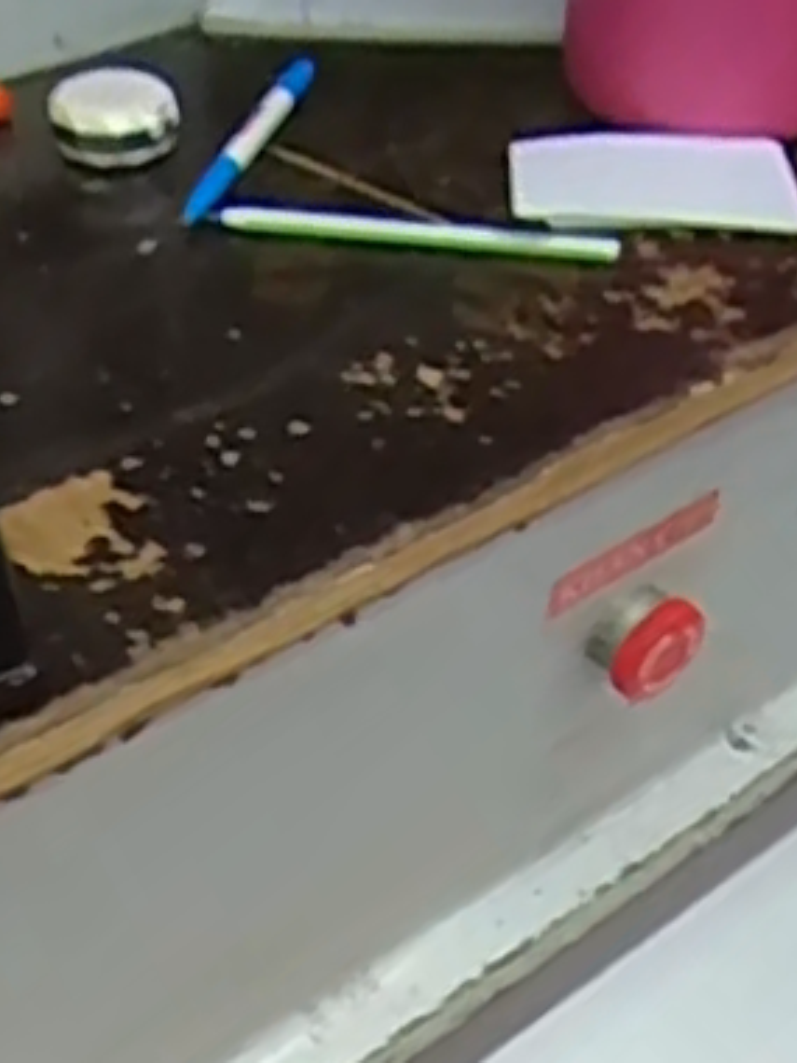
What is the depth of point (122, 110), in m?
0.610
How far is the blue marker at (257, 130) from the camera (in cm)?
63.0
